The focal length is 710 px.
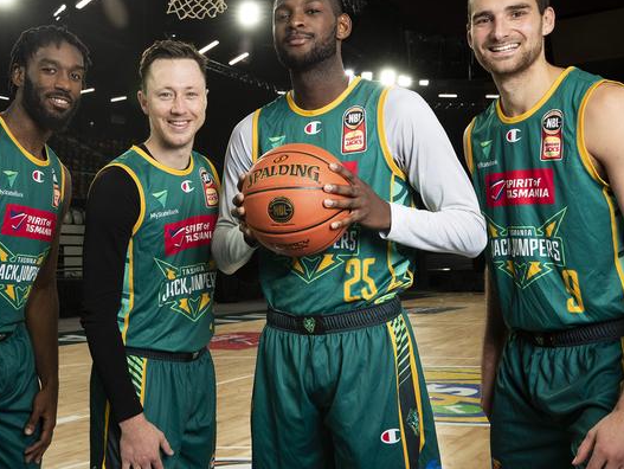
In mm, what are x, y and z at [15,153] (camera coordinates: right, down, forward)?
(-939, -257, 2239)

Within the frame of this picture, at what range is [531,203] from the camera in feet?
6.43

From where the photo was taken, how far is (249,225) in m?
1.74

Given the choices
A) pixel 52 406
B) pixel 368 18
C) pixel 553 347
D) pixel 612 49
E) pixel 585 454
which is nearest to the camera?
pixel 585 454

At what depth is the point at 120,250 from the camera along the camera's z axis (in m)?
1.96

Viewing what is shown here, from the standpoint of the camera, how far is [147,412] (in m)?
2.05

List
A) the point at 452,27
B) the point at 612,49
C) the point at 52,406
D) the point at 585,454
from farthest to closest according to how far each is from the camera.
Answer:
the point at 612,49 → the point at 452,27 → the point at 52,406 → the point at 585,454

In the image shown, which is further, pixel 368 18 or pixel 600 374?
pixel 368 18

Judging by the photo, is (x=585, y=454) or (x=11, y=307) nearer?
(x=585, y=454)

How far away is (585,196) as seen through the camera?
6.15ft

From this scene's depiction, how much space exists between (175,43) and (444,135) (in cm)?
102

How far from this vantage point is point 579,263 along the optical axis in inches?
74.3

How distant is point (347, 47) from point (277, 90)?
2.62m

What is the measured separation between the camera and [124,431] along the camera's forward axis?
1.84m

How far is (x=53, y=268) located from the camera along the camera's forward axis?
2.52 m

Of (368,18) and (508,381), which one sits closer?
(508,381)

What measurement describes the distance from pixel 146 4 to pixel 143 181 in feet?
35.9

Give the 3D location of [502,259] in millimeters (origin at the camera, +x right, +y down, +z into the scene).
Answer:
(541, 73, 2044)

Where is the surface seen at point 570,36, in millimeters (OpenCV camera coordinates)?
(3675, -2825, 10325)

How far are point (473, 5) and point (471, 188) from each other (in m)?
0.58

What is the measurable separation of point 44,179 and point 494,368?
157cm

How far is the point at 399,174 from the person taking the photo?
6.08 feet

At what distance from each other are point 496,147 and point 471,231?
1.33ft
